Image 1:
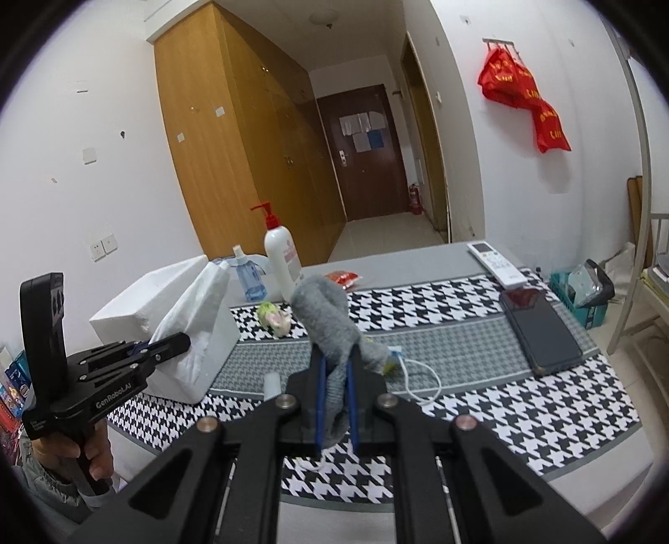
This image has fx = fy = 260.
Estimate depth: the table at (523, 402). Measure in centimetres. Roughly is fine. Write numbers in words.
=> nineteen centimetres
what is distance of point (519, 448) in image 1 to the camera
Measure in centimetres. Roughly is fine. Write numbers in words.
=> fifteen centimetres
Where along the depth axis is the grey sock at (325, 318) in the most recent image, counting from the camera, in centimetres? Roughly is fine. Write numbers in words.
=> eleven centimetres
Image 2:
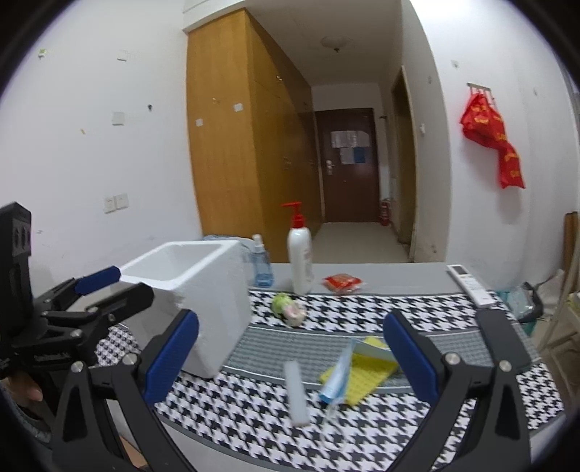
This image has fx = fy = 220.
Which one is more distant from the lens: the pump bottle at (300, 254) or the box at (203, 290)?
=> the pump bottle
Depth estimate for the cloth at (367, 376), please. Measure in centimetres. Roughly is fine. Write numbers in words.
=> twenty-five centimetres
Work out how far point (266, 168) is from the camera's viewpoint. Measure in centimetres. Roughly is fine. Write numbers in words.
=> one hundred sixty-three centimetres
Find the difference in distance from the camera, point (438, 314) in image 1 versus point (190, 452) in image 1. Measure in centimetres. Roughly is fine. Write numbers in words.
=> thirty-one centimetres
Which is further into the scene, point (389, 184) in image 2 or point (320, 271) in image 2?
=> point (389, 184) in image 2
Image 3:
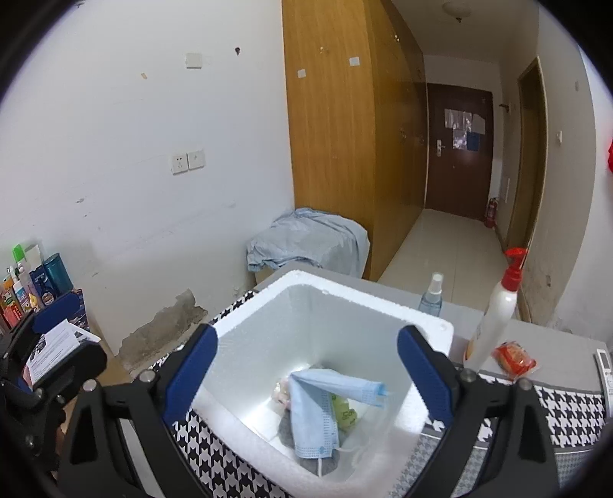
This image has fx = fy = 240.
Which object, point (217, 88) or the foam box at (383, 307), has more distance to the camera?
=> point (217, 88)
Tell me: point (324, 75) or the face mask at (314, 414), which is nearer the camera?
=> the face mask at (314, 414)
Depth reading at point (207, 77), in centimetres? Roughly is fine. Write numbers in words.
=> eighty-one centimetres
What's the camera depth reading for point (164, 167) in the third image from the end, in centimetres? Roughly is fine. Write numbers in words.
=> one hundred thirty-one centimetres
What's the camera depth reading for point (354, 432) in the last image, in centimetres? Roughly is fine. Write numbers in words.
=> twenty-one centimetres
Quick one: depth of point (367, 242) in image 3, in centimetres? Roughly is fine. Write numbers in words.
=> one hundred thirty-eight centimetres
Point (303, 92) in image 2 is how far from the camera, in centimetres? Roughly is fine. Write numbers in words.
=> two hundred seventy-seven centimetres
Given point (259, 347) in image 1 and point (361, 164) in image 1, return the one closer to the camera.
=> point (259, 347) in image 1
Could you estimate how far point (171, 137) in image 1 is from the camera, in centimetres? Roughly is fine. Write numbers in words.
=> one hundred thirty centimetres
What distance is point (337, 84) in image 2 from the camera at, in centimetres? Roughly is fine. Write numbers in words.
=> three hundred ten centimetres
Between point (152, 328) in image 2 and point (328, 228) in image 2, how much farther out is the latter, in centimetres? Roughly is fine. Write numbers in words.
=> three hundred thirty-nine centimetres
